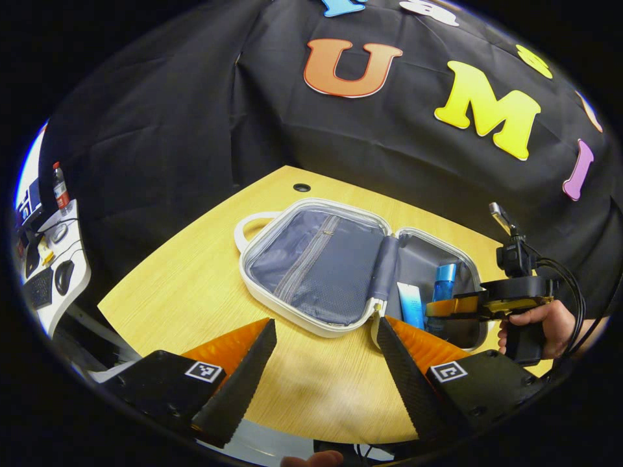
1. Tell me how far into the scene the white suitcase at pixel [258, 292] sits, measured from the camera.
Approximately 23.6 cm.
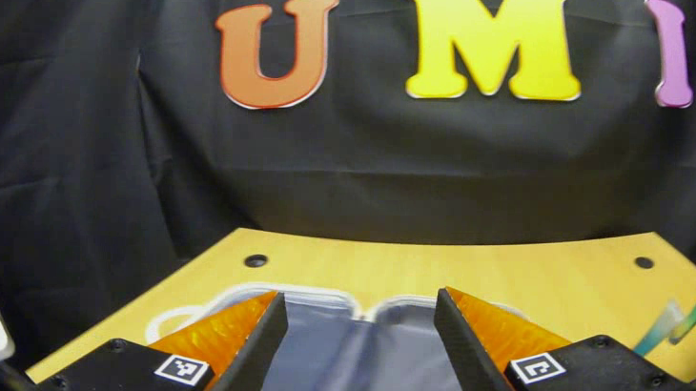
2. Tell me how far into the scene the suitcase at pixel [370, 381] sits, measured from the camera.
Approximately 26.6 cm.
